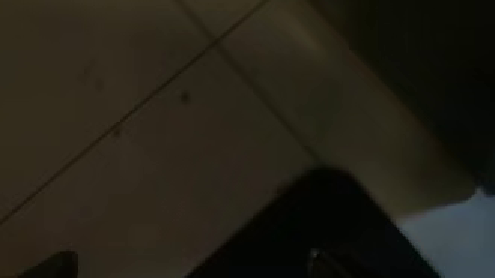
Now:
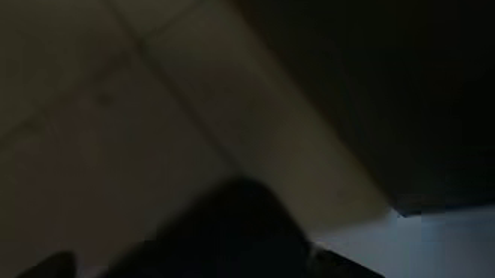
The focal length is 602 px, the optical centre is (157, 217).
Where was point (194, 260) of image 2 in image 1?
[286, 252]
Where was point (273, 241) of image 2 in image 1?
[361, 228]
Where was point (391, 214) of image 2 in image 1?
[478, 195]
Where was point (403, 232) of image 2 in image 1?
[490, 212]
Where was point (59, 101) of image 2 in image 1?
[140, 103]
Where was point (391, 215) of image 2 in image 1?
[478, 196]
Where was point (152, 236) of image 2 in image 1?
[243, 231]
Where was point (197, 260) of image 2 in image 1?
[289, 252]
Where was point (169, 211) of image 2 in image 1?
[257, 205]
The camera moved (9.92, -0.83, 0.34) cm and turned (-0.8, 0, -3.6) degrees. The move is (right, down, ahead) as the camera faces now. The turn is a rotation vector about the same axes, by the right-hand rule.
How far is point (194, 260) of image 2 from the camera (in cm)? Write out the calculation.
In image 1: (286, 252)
Lens distortion: small
Without the rotation = (286, 252) rotated by (0.8, 0, 3.6) degrees = (284, 252)
Shift in x = 284 - 194 = 90 px
Pixels from centre = 284 - 157 = 127 px
Depth = (focal length * move right - pixels from centre * move ahead) / shift = (602 * 9.92 - 127 * 0.34) / 90 = (5971.84 - 43.18) / 90 = 5928.66 / 90 = 65.9 cm
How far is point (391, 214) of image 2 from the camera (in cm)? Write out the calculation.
In image 1: (478, 195)
Lens distortion: small
Without the rotation = (478, 195) rotated by (0.8, 0, 3.6) degrees = (479, 207)
Shift in x = 479 - 391 = 88 px
Pixels from centre = 479 - 157 = 322 px
Depth = (focal length * move right - pixels from centre * move ahead) / shift = (602 * 9.92 - 322 * 0.34) / 88 = (5971.84 - 109.48) / 88 = 5862.36 / 88 = 66.6 cm
